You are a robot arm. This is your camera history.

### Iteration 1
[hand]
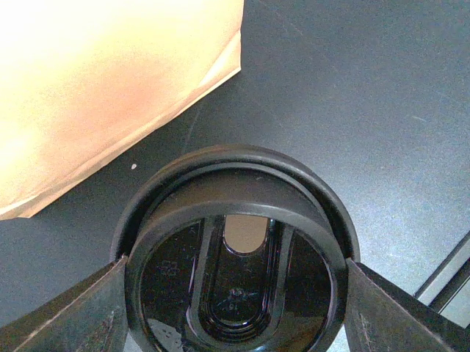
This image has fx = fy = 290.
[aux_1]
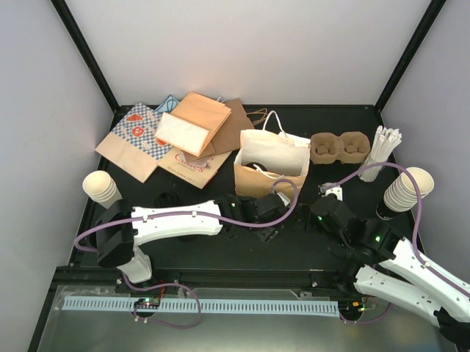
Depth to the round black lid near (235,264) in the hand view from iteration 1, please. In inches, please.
The round black lid near (235,264) in the hand view from iteration 1 is at a depth of 3.7 in.
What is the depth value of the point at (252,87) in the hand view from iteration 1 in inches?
The point at (252,87) in the hand view from iteration 1 is at a depth of 9.3 in.

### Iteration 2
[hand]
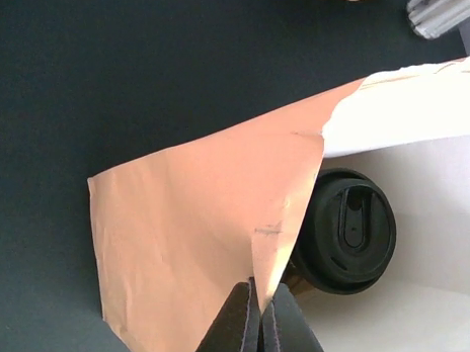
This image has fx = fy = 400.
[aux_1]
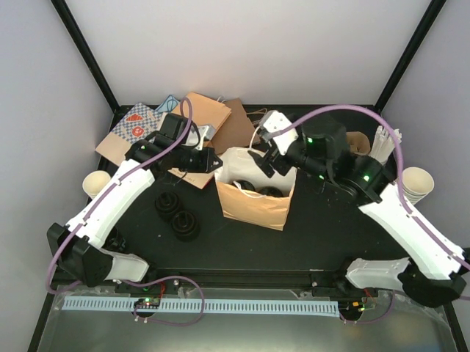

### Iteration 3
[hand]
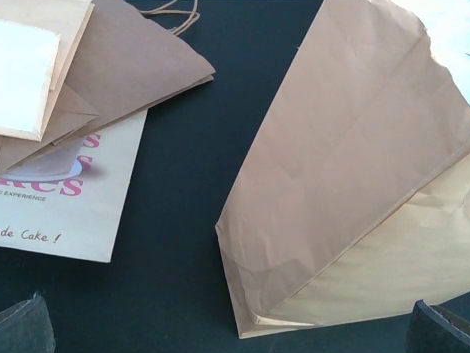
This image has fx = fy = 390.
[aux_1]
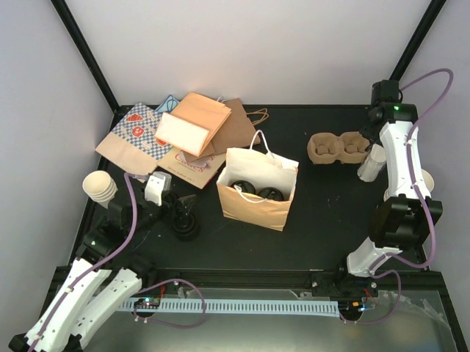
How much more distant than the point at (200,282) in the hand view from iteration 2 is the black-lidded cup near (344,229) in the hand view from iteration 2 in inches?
Along the optical axis, the black-lidded cup near (344,229) in the hand view from iteration 2 is offset behind the point at (200,282) in the hand view from iteration 2 by 5.2 in.
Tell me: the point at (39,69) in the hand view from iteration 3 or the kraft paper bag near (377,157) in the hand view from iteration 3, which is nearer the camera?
Of the kraft paper bag near (377,157) in the hand view from iteration 3 and the point at (39,69) in the hand view from iteration 3, the one nearer the lens is the kraft paper bag near (377,157) in the hand view from iteration 3.
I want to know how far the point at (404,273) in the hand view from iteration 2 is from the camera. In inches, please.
The camera sees the point at (404,273) in the hand view from iteration 2 at a depth of 10.7 in.
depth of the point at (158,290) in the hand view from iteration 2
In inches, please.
The point at (158,290) in the hand view from iteration 2 lies at roughly 6.7 in from the camera.
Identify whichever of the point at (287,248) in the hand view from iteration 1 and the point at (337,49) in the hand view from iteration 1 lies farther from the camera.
For the point at (287,248) in the hand view from iteration 1 versus the point at (337,49) in the hand view from iteration 1, the deeper object is the point at (337,49) in the hand view from iteration 1.
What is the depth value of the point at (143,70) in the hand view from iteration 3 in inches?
The point at (143,70) in the hand view from iteration 3 lies at roughly 19.0 in from the camera.
